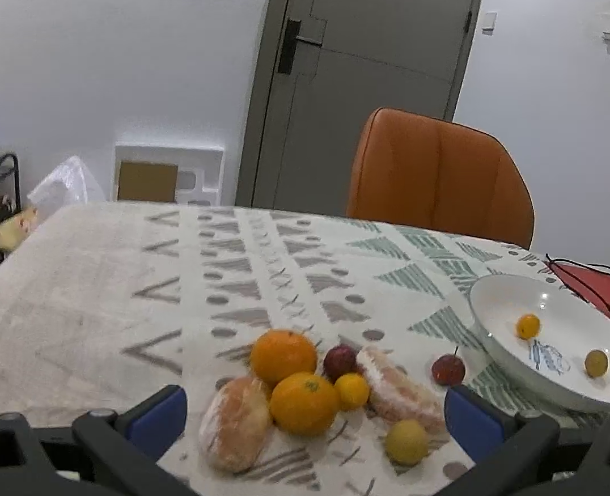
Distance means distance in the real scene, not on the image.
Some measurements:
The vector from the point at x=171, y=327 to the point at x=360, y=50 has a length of 1603 mm.
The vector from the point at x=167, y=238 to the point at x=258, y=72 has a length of 1334 mm.
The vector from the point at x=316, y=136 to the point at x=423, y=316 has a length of 1451 mm.
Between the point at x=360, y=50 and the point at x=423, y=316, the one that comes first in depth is the point at x=423, y=316.
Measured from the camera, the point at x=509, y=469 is 65 mm away.
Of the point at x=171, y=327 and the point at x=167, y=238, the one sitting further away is the point at x=167, y=238.
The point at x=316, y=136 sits 1727 mm from the camera.
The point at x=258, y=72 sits 1577 mm from the camera.
